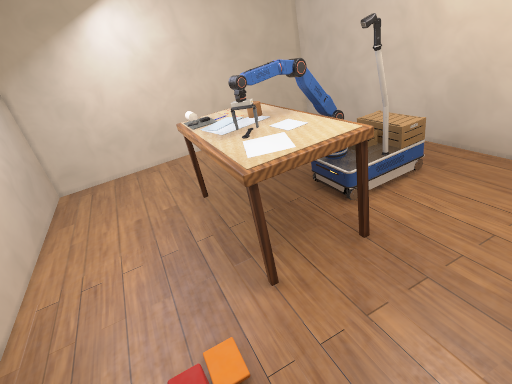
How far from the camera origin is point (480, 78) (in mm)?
2427

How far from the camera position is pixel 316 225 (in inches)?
85.39

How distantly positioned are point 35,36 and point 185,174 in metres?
2.109

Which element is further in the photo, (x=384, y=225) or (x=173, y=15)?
(x=173, y=15)

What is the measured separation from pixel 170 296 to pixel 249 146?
1041 millimetres

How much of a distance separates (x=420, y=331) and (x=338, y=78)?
3393 mm

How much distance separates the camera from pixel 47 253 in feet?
8.450

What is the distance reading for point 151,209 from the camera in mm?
2935

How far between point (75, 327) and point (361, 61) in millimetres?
3724

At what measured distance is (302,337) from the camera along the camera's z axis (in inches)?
55.50

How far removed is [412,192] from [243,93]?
1.524m

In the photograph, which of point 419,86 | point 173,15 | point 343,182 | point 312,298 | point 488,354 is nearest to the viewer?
point 488,354

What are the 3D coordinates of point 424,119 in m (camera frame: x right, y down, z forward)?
(1.367, -0.588, 2.389)

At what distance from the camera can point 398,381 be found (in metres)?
1.165

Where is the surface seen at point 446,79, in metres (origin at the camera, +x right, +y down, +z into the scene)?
(1.731, -1.022, 2.675)

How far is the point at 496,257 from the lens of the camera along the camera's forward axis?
159.9 cm

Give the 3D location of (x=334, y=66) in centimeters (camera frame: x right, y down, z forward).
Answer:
(104.4, -166.9, 391.6)

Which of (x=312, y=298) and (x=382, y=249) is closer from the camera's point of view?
(x=312, y=298)

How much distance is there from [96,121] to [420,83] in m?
3.667

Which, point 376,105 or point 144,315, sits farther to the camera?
point 376,105

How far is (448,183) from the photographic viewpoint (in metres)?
2.313

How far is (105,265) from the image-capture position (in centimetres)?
224.7

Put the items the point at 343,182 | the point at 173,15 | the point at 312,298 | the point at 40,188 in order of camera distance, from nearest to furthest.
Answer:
the point at 312,298
the point at 343,182
the point at 40,188
the point at 173,15
